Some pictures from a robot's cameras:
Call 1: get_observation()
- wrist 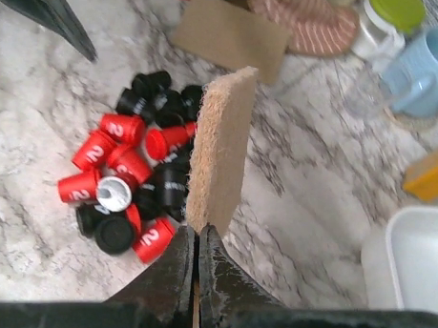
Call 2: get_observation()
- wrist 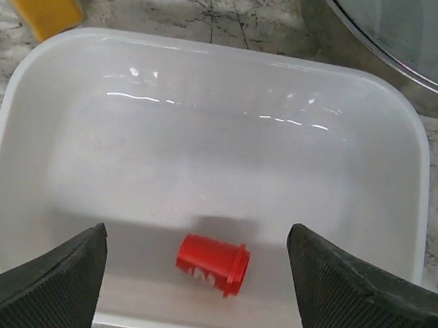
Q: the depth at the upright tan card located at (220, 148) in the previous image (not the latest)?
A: 13.9 centimeters
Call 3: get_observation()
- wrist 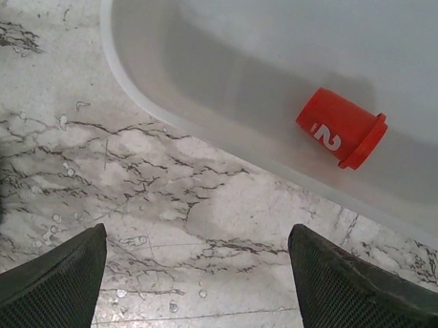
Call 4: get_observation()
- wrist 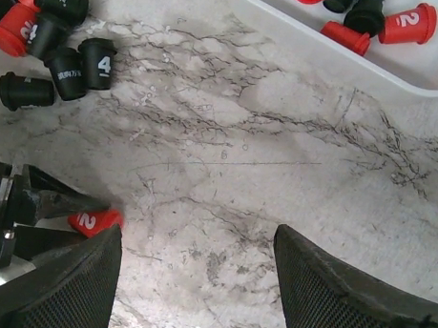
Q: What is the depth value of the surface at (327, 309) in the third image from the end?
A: 10.3 centimeters
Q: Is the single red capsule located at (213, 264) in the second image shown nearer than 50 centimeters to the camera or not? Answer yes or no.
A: yes
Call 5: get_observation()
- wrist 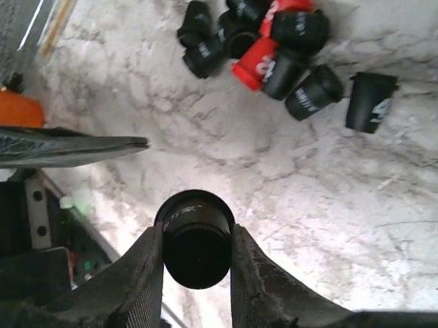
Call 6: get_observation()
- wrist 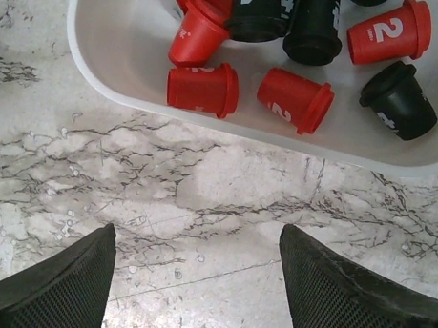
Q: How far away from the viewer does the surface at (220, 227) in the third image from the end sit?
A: 35.6 centimeters
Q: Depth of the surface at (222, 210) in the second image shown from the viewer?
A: 26.7 centimeters
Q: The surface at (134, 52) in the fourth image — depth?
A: 38.1 centimeters
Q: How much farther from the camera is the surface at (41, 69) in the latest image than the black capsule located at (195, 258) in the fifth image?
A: 16.3 centimeters
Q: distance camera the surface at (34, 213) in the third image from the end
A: 23.3 centimeters
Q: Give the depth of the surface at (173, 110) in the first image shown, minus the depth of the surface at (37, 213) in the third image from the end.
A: 19.0 centimeters
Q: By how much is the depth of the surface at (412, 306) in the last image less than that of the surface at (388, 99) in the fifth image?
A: 21.2 centimeters
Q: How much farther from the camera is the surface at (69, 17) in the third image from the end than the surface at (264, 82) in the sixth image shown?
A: 11.0 centimeters
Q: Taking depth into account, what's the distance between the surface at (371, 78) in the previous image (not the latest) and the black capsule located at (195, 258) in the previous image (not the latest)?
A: 21.5 centimeters
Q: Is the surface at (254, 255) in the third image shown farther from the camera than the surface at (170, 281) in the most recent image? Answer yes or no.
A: no
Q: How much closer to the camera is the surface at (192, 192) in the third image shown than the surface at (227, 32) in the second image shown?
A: 6.0 centimeters
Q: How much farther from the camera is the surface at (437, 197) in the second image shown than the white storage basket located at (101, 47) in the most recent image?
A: 3.9 centimeters
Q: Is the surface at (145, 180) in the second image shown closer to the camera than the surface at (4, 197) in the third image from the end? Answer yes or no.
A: no
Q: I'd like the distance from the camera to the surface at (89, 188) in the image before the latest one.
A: 51.9 centimeters
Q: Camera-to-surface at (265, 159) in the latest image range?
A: 27.4 centimeters
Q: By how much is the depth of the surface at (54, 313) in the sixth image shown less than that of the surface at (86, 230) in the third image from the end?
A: 24.0 centimeters
